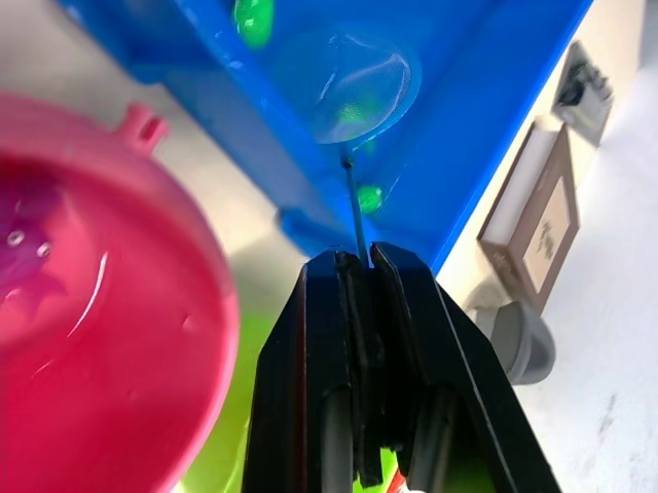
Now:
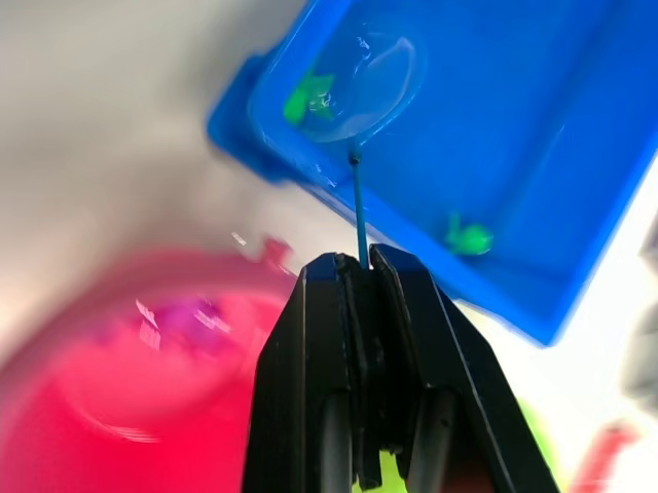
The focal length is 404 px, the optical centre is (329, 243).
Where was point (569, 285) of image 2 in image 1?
[439, 244]
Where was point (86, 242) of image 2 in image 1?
out of view
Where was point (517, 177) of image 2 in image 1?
[401, 140]
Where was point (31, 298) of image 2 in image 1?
out of view
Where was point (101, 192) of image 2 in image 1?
out of view
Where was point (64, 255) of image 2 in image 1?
out of view
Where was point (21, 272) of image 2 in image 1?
out of view
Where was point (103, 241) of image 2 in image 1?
out of view
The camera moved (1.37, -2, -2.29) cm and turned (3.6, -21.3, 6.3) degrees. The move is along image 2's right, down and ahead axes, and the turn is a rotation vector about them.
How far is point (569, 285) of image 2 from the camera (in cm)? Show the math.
Match in image 1: (439, 244)
Lens distortion: small
With the camera's turn undone = (439, 244) rotated by (-3.6, 21.3, -6.3) degrees = (629, 248)
Shift in x = 629 − 569 = 60 px
Pixels from centre = 629 − 329 = 300 px
Depth = (focal length × move right − pixels from centre × move ahead) ÷ shift = (404 × 1.37 − 300 × (-2.29)) ÷ 60 = (553.48 − (-687)) ÷ 60 = 1240.48 ÷ 60 = 20.7 cm
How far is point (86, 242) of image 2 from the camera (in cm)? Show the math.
Match in image 1: out of view, so can't triangulate
Depth by eye ≈ 18.6 cm
